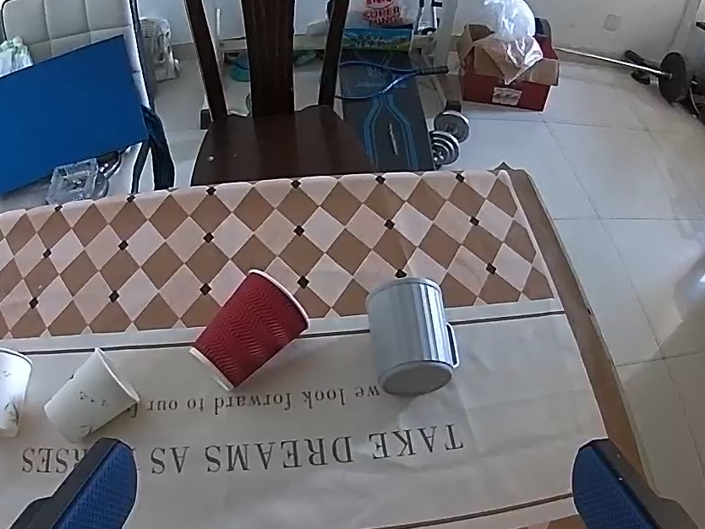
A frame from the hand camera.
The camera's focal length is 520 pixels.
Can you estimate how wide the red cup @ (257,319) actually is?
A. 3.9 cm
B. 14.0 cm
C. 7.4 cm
C
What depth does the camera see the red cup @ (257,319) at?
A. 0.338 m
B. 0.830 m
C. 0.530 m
C
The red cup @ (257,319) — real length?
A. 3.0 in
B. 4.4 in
B
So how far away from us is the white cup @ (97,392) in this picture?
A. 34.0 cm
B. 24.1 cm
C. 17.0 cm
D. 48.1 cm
D
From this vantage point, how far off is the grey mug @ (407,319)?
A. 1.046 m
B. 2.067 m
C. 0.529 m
C
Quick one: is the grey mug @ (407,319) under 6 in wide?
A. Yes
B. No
A
